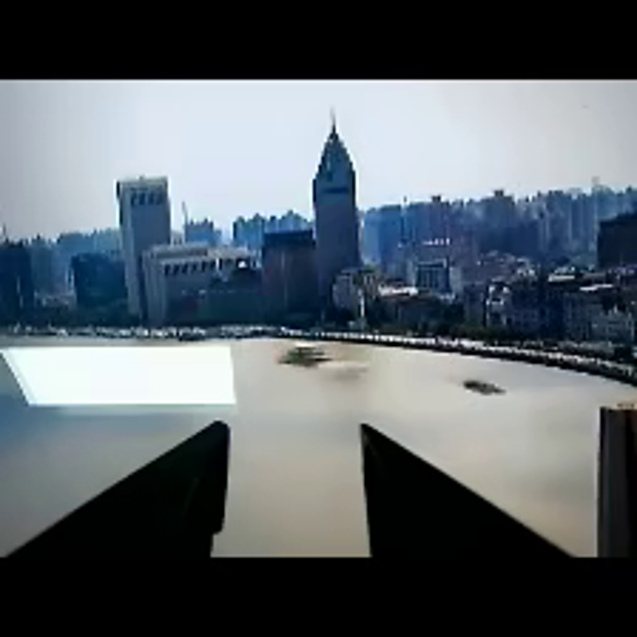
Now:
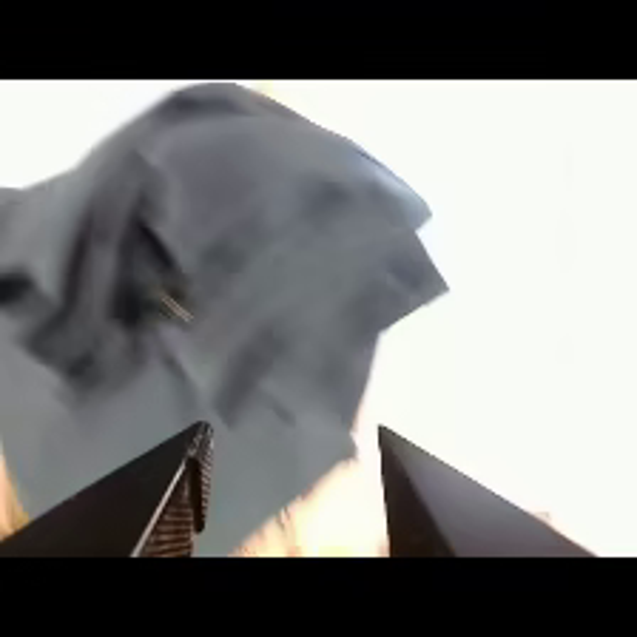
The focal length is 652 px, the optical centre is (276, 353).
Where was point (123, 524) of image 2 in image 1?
on the gripper
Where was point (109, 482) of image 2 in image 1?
on the gripper
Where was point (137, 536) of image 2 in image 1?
on the gripper
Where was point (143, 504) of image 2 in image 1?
on the gripper
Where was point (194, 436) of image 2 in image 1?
on the gripper
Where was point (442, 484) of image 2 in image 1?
on the gripper
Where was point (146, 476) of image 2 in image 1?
on the gripper
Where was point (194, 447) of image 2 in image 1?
on the gripper
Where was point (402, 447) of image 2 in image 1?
on the gripper
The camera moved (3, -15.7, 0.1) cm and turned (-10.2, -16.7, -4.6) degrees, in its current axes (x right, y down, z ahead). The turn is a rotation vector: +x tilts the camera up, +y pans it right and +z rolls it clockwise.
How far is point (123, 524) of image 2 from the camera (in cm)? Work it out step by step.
Match in image 1: it moves with the camera, so can't triangulate
Depth by eye ≈ 10.8 cm
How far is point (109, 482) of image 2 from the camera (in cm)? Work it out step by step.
Match in image 1: it moves with the camera, so can't triangulate
Depth by eye ≈ 12.5 cm
